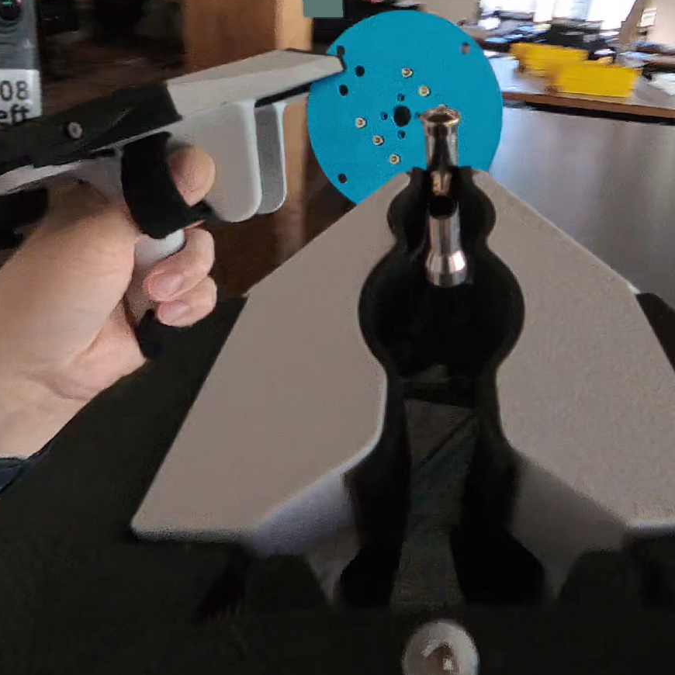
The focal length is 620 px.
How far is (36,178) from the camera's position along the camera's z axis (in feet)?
0.86

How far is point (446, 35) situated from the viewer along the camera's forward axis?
216mm

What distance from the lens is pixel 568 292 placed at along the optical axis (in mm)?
91

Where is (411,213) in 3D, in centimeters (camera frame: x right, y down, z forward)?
(1.5, -2.4, 11.7)

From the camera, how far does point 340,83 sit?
237 mm

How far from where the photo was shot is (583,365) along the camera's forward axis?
8.0cm

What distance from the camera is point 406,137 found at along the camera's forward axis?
235 millimetres

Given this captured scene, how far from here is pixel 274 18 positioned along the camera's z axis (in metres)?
1.62

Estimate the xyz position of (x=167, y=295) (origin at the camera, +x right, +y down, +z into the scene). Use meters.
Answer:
(-0.069, -0.021, 0.283)

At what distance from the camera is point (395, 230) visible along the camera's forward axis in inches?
4.28

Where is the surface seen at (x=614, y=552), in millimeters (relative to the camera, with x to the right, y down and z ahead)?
(28, 21, 62)

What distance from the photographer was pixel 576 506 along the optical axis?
6.7 cm
